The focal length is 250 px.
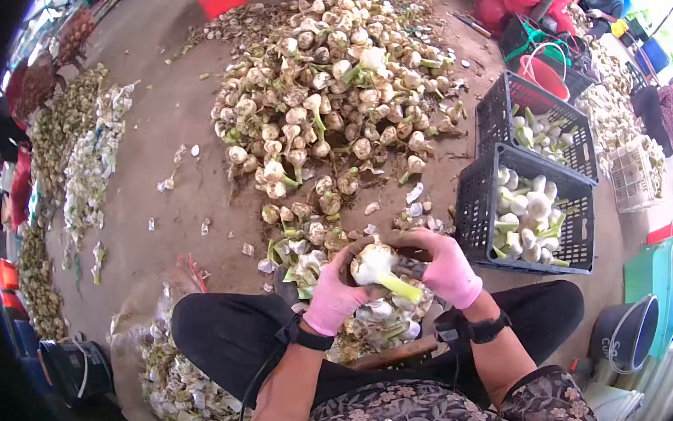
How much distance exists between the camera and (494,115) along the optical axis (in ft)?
2.12

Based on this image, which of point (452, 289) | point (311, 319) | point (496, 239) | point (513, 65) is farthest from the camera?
point (513, 65)

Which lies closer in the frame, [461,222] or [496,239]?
[496,239]

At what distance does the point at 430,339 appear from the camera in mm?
466

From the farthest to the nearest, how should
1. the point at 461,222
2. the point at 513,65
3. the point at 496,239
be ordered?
the point at 513,65 → the point at 461,222 → the point at 496,239

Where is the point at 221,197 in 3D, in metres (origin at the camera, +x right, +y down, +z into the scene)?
(-0.377, -0.038, 0.763)

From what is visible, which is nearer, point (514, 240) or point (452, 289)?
point (452, 289)

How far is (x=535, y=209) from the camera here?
488 mm

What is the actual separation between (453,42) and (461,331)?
1.17 metres

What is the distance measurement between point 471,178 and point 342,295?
56.3cm

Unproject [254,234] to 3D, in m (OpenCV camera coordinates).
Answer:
(-0.246, 0.075, 0.727)

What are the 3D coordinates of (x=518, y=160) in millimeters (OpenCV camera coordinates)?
(484, -127, 532)

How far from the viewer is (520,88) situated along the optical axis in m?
0.60

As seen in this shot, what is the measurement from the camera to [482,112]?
73.3cm

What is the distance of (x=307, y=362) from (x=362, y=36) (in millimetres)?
822

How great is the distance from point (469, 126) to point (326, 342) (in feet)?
2.70

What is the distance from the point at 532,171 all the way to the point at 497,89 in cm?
30.0

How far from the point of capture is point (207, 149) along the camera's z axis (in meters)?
0.80

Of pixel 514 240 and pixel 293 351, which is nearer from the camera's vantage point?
pixel 293 351

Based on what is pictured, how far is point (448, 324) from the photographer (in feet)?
0.99

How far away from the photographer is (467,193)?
0.68 meters

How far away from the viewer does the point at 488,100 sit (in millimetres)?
686

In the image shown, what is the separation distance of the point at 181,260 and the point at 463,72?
125.4 centimetres
